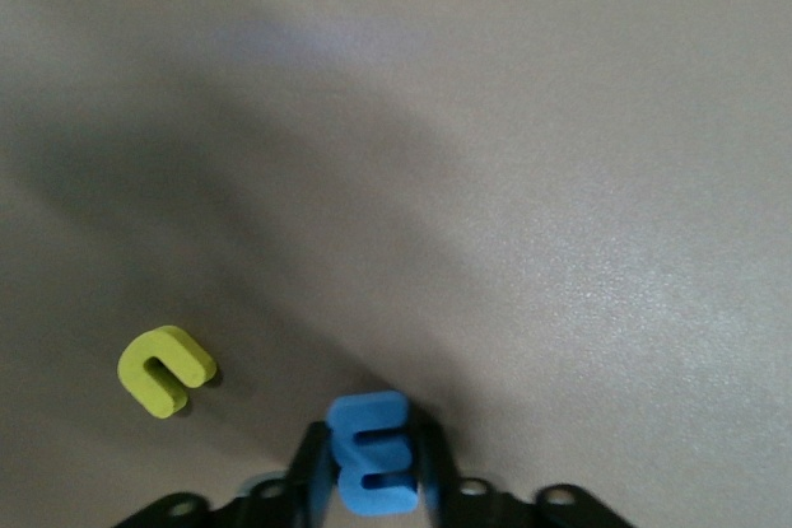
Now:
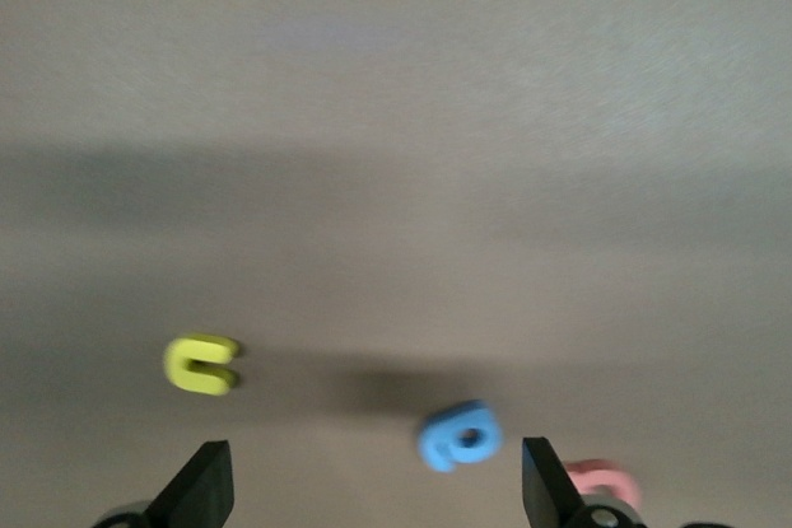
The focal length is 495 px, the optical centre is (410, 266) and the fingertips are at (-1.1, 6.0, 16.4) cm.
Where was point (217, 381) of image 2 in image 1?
[162, 393]
